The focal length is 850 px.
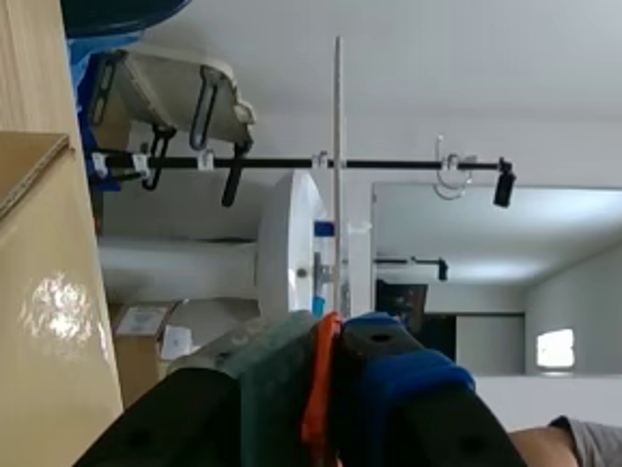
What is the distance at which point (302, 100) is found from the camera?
2.457m

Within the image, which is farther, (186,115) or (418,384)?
(186,115)

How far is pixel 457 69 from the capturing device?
2.202 metres

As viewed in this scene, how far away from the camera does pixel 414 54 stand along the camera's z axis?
213.4cm

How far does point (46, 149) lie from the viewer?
203 millimetres

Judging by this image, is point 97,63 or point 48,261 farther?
point 97,63

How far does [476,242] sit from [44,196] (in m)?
2.789

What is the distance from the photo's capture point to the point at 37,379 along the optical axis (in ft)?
0.626

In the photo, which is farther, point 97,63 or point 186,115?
point 186,115

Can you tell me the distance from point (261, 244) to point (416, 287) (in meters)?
0.877

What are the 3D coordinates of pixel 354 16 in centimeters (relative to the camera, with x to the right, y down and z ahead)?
(10.2, -48.7, 195.7)

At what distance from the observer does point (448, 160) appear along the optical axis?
74.69 inches

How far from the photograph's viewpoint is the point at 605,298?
8.835 ft

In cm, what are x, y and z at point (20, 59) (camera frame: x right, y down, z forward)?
(-14.2, -8.5, 44.3)

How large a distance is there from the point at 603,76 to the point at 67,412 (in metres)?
2.171

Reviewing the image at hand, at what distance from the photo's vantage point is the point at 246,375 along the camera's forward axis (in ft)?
0.337

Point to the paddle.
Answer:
(336, 151)

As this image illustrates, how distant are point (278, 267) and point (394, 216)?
61.7 centimetres
